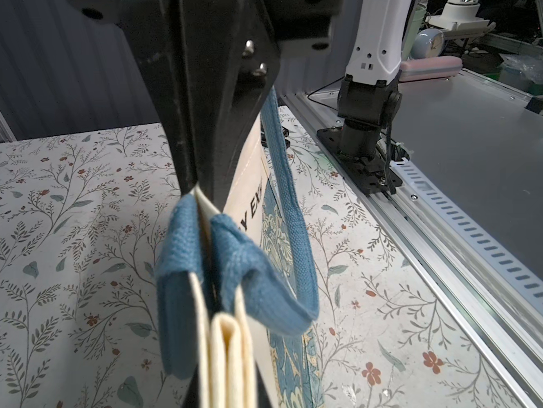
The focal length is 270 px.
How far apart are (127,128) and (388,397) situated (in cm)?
66.0

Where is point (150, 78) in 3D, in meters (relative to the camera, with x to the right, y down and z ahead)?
(-0.044, -0.042, 0.093)

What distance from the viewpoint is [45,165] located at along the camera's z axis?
49.5 cm

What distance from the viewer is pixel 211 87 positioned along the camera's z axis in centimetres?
8.9

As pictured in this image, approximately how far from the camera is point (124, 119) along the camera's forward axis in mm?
675

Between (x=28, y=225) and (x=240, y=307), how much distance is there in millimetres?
490

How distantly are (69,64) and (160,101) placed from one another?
0.68 m

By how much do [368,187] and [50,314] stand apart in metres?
0.49

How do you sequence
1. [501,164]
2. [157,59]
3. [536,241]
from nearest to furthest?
1. [157,59]
2. [536,241]
3. [501,164]

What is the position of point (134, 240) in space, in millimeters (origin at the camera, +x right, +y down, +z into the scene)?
(-203, 50, 378)

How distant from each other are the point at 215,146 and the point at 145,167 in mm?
474

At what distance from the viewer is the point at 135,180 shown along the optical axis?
1.562ft

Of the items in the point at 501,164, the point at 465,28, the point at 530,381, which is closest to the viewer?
the point at 530,381

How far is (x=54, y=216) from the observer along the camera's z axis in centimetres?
39.7

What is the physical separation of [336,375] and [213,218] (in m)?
0.26

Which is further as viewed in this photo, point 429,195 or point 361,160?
point 361,160

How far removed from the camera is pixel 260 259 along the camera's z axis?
8.0cm

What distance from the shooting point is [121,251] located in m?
0.36

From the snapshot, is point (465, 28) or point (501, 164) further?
point (465, 28)

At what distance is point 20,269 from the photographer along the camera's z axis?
1.062ft

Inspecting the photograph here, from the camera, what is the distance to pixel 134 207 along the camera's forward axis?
427 mm

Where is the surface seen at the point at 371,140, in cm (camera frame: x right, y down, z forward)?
(16.9, -10.3, 52.0)

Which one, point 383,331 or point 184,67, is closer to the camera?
point 184,67
